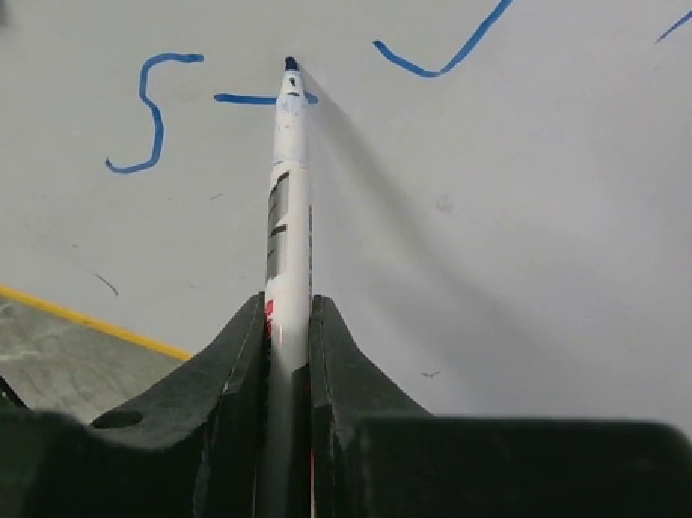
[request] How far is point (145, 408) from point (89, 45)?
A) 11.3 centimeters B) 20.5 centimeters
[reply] A)
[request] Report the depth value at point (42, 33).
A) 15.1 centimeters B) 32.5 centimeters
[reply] A)
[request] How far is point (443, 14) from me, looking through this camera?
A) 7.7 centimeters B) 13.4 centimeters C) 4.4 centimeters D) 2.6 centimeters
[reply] B)
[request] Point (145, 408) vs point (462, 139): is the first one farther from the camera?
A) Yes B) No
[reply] B)
